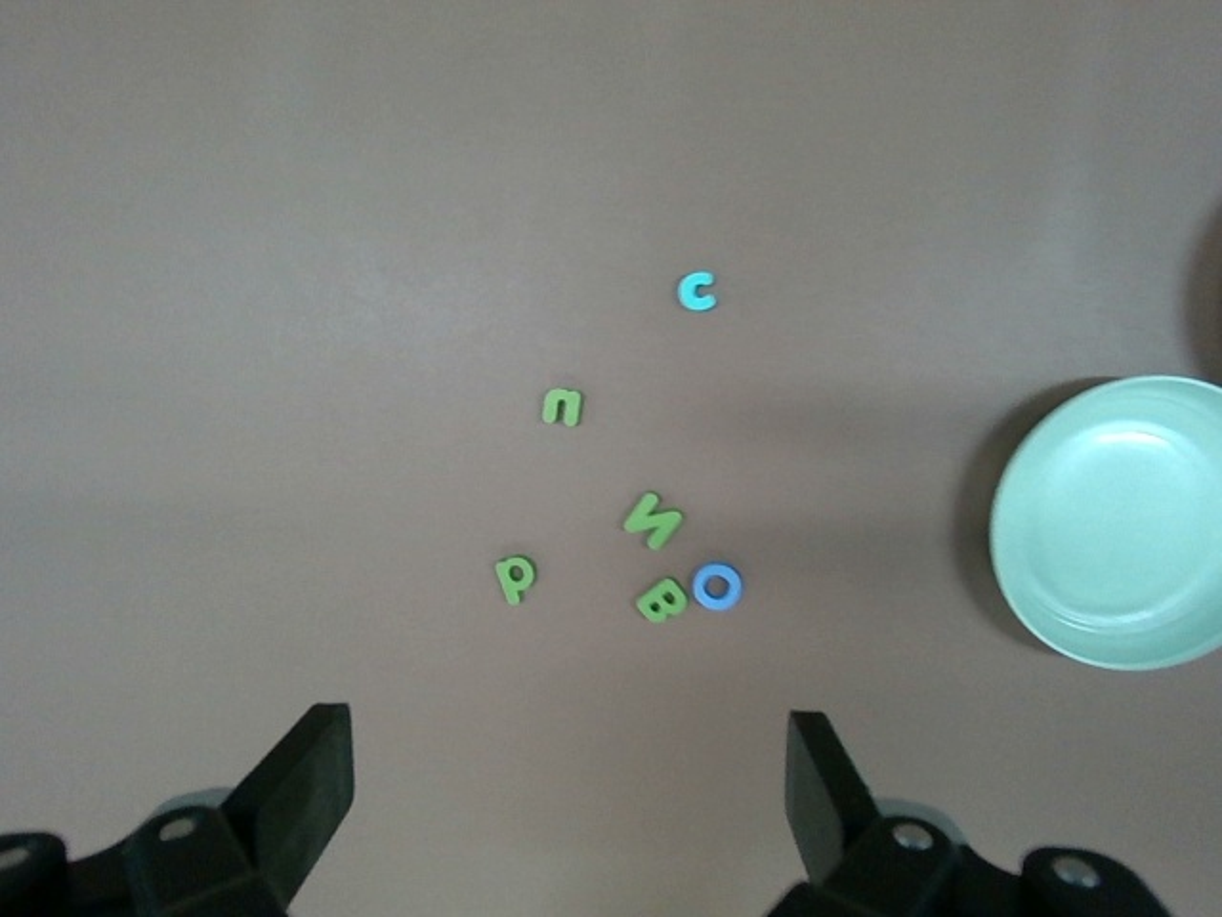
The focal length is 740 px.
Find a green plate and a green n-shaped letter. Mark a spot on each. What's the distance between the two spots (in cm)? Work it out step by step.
Green plate: pixel (1104, 535), depth ≈ 50.9 cm
Green n-shaped letter: pixel (663, 524), depth ≈ 51.1 cm
Offset across the image ≈ 30.6 cm
Depth offset = 51.1 - 50.9 = 0.2 cm
Straight-line distance = √(offset across the image² + depth offset²) = √(30.6² + 0.2²) = 30.6 cm
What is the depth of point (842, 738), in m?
0.539
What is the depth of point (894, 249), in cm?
48.7
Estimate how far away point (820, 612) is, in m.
0.525
